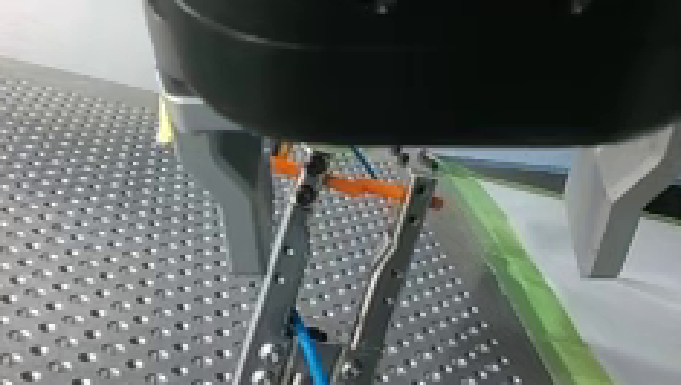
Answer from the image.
How far is the spot at pixel (x=146, y=99) away from the spot at pixel (x=331, y=180)? Give it in metres. Answer in a sentence. The spot at pixel (x=146, y=99) and the spot at pixel (x=331, y=180) are 0.631 metres apart.
When you look at this photo, can you tell me which of the two, the spot at pixel (x=615, y=285) or the spot at pixel (x=508, y=198), is positioned farther away from the camera that took it? Answer in a sentence. Of the spot at pixel (x=615, y=285) and the spot at pixel (x=508, y=198), the camera is farther from the spot at pixel (x=508, y=198).
Please report the distance between the lens and the spot at pixel (x=143, y=256). Give it in metres. Answer in a sentence. From the viewpoint of this photo, the spot at pixel (x=143, y=256) is 0.494 metres away.
